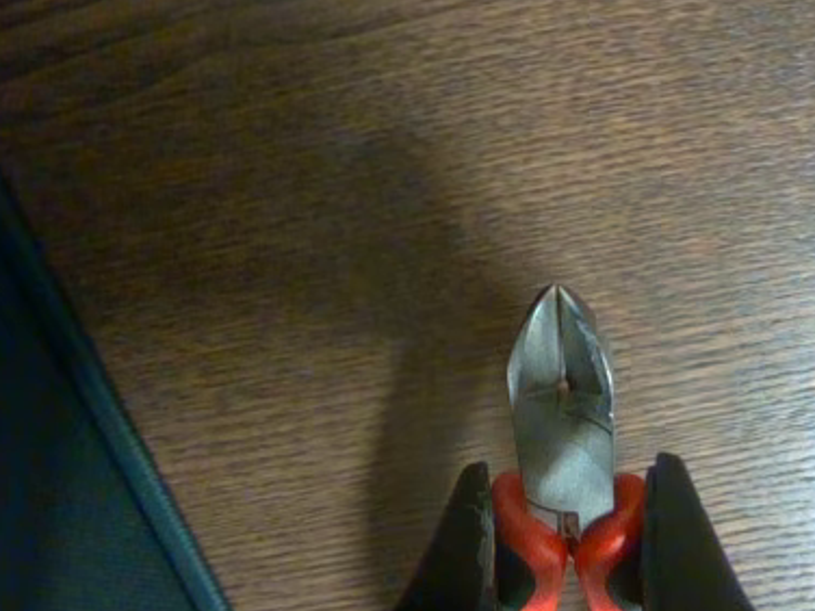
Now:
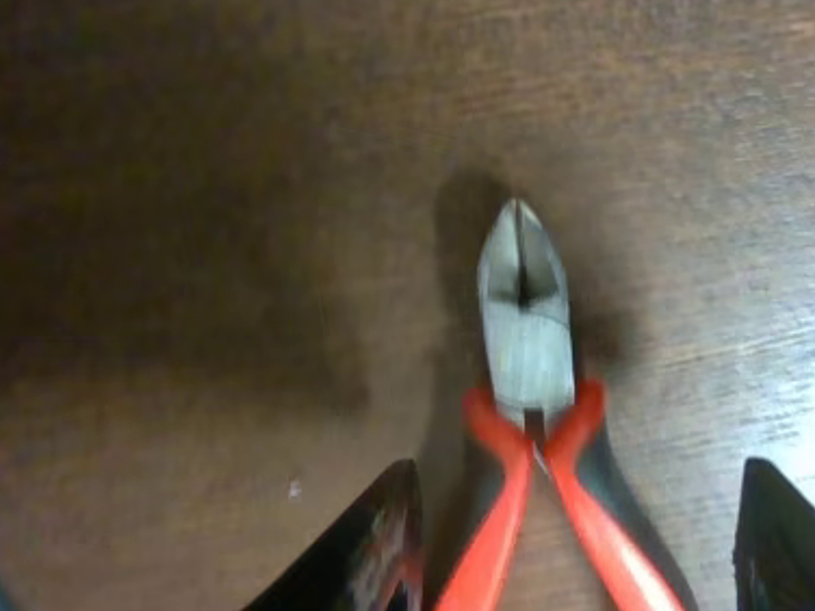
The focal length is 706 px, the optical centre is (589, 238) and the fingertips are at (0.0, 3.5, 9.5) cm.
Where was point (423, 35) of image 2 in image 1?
[575, 101]
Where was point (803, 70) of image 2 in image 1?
out of view
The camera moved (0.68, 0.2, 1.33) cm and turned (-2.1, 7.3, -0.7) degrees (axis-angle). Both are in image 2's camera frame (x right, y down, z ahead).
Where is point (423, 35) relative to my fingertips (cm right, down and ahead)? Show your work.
In image 1: (575, 101)
Lens distortion: small
Corrected for the turn = (575, 101) rotated by (2.1, -7.3, 0.7) degrees = (486, 72)
Parallax in x = 486 − 423 = 63 px
Pixels from centre = 486 − 589 = -103 px
Depth = (focal length × move right − pixels from centre × move ahead) / parallax = (706 × 0.68 − (-103) × 1.33) / 63 = (480.08 − (-136.99)) / 63 = 617.07 / 63 = 9.8 cm
Right of the camera = (x − centre x) × depth / focal length = (423 − 589) × 9.8 / 706 = -2.3 cm
Down from the camera = (y − centre y) × depth / focal length = (35 − 238) × 9.8 / 706 = -2.8 cm
Offset = (right, down, depth) − fingertips = (-2.3, -2.8, 9.8) − (0.0, 3.5, 9.5) = (-2.3, -6.3, 0.3) cm
Between the fingers? no
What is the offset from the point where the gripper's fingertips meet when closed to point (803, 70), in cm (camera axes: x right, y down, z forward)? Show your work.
In image 1: out of view, so can't triangulate
Estimated depth ≈ 10.3 cm
Right of the camera = (x − centre x) × depth / focal length = (803 − 589) × 10.3 / 706 = 3.1 cm
Down from the camera = (y − centre y) × depth / focal length = (70 − 238) × 10.3 / 706 = -2.5 cm
Offset = (right, down, depth) − fingertips = (3.1, -2.5, 10.3) − (0.0, 3.5, 9.5) = (3.1, -6.0, 0.8) cm
Between the fingers? no
